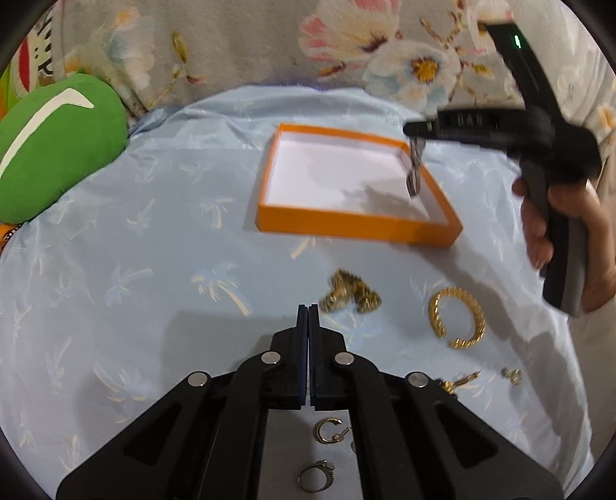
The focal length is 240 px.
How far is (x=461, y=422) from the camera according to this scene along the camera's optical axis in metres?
0.041

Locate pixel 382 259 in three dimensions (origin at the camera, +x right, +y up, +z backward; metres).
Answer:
(0.068, -0.009, -0.209)

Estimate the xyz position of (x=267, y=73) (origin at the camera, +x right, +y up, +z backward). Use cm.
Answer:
(-7.7, 33.5, -35.4)

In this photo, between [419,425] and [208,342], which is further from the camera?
[208,342]

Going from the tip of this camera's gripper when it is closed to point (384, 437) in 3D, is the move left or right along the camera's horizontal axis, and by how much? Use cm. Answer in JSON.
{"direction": "right", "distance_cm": 1.8}

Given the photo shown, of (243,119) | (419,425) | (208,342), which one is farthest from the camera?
(243,119)

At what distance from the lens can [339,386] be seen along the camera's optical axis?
0.066m

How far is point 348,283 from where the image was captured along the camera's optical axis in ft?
0.556

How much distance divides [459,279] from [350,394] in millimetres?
199

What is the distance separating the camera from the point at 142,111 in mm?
344

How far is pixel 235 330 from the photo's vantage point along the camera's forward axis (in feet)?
0.489

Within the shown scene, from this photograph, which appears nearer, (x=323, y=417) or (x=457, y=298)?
(x=323, y=417)

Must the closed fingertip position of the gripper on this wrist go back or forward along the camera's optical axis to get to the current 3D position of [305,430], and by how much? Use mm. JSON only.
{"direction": "back", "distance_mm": 21}

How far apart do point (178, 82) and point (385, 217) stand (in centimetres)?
45.3

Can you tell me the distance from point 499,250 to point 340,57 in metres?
0.422

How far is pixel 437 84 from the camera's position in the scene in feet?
1.205

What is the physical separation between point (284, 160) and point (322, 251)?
161 mm

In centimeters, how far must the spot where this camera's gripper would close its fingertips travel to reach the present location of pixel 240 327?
5.4

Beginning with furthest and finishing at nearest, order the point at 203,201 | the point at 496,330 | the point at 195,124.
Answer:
the point at 195,124 > the point at 203,201 > the point at 496,330

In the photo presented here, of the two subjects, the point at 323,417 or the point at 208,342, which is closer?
the point at 323,417

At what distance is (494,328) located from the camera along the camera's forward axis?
0.167 metres

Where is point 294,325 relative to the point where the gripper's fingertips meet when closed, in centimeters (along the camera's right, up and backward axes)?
(-0.9, -1.8, -2.8)

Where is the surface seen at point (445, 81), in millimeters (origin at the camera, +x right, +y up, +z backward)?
(302, 371, -356)

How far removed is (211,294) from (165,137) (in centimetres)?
29.1

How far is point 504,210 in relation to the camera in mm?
306

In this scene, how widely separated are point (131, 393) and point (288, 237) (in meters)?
0.183

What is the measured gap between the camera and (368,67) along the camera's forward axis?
0.353 metres
